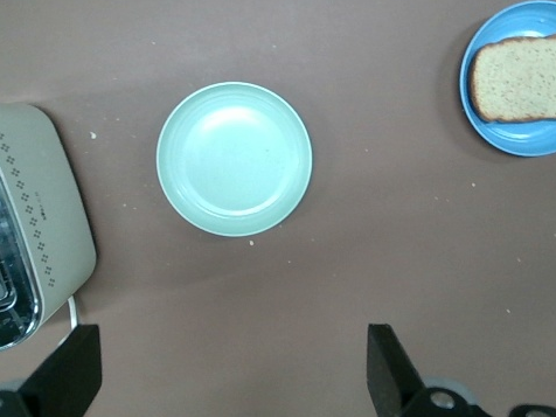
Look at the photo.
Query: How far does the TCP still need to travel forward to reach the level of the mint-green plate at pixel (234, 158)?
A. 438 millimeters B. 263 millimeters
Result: A
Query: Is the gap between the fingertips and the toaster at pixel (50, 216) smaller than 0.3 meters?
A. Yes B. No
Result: B
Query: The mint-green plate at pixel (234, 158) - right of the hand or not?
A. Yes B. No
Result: B
